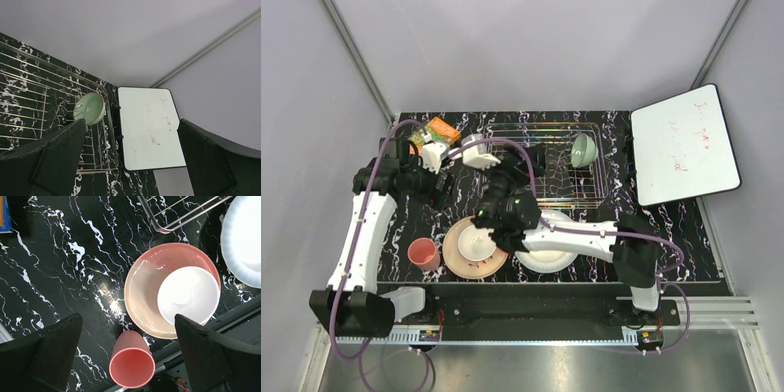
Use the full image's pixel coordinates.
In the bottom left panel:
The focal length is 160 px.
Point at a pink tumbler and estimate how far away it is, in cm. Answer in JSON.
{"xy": [132, 367], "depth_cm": 30.7}
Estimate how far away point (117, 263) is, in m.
0.337
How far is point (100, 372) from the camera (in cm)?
38.6
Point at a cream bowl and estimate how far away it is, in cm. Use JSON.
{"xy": [188, 300], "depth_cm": 34.8}
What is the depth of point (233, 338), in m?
0.377
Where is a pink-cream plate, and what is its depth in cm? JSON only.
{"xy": [142, 298], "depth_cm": 34.6}
